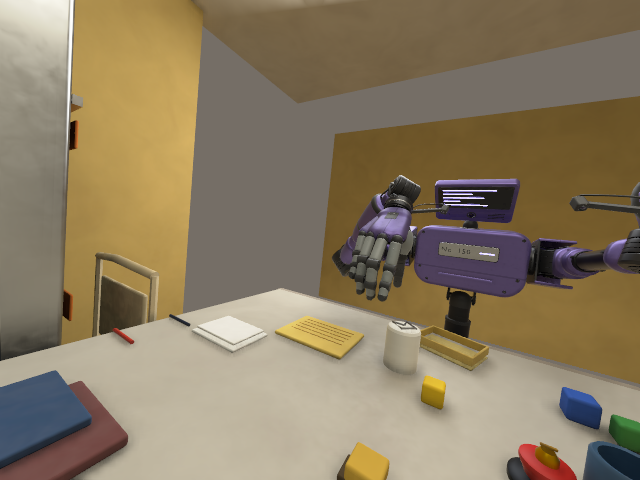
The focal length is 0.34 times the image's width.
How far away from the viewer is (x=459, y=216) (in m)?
1.29

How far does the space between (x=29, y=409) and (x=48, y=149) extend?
0.72m

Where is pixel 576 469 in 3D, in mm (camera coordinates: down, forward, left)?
(445, 471, -498)

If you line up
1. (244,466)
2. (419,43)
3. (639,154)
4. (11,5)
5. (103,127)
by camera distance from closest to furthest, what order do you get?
(244,466), (11,5), (103,127), (419,43), (639,154)

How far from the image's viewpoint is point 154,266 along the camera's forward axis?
6.187 ft

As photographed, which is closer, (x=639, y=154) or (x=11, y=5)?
(x=11, y=5)

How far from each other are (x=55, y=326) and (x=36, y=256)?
23.8 cm

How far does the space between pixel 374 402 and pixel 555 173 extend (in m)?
3.70

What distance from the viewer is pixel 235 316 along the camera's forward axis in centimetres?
103.9

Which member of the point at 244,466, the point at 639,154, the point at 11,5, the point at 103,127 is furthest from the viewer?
the point at 639,154

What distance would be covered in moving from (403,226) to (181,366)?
71.9 cm

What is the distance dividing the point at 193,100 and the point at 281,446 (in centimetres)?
237.9

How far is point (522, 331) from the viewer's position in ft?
9.95

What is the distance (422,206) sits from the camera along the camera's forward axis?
3.63m

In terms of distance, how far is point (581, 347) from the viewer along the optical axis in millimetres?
2764

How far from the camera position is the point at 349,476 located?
1.268 ft

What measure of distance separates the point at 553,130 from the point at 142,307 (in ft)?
14.07

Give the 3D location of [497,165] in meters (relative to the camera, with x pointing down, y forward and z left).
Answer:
(-0.973, 3.168, -2.317)

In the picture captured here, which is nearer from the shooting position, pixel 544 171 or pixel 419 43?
pixel 419 43

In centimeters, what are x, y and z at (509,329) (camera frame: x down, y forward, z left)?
(114.3, 309.9, -242.0)

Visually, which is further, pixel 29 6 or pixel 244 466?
pixel 29 6

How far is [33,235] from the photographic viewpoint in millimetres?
728

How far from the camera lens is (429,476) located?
1.405 ft
